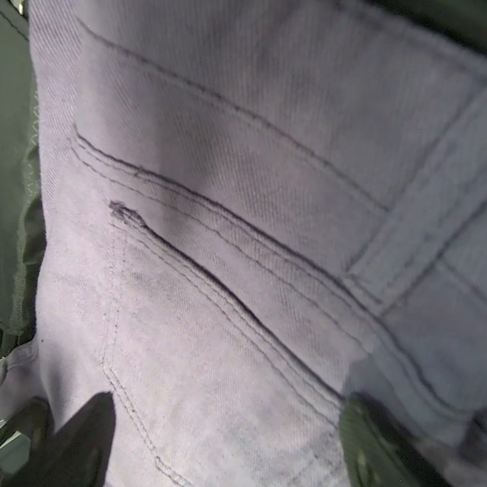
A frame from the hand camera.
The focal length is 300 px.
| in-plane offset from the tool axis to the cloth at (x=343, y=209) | 3.1 cm right, 5.9 cm up |
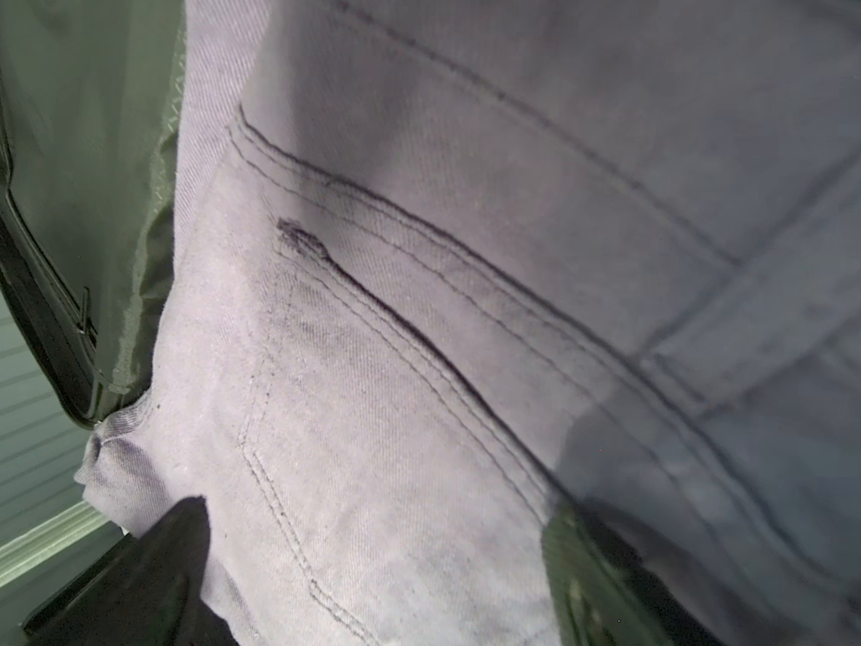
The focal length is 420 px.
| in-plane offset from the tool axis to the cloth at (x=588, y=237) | 4.1 cm right, 5.9 cm up |
